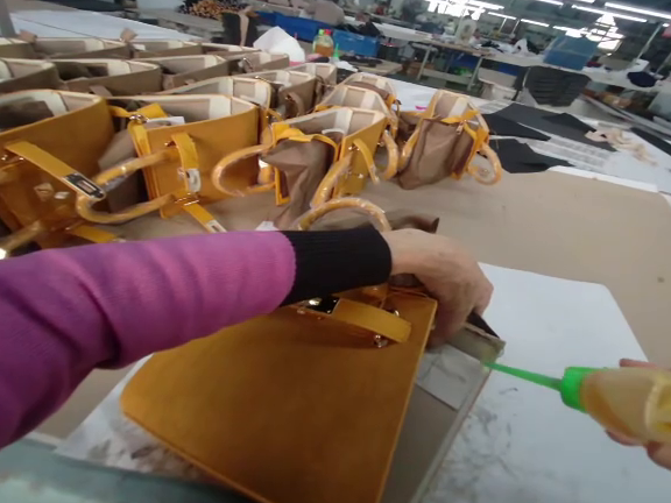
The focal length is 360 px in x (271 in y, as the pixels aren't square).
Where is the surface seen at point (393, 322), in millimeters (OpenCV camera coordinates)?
(42, 63, 273)

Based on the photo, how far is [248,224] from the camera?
1.828ft

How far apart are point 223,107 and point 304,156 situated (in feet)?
0.62

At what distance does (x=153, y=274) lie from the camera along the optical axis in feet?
0.59

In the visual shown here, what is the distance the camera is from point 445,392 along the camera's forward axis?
30.9 centimetres

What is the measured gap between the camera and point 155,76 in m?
0.58

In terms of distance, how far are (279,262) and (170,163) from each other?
0.34 meters

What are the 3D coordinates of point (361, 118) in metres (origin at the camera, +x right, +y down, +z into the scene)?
(0.042, -0.296, 0.567)

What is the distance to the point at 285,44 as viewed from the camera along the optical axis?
1254 mm

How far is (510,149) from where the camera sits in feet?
3.04

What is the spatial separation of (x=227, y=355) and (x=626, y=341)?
0.48 meters

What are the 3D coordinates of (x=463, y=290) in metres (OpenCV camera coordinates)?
(0.095, 0.038, 0.274)

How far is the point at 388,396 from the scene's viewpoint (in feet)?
0.82

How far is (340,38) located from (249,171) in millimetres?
3940

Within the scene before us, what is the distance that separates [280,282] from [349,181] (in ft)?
1.36

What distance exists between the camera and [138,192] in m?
0.50

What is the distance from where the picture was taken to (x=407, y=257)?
0.24 meters
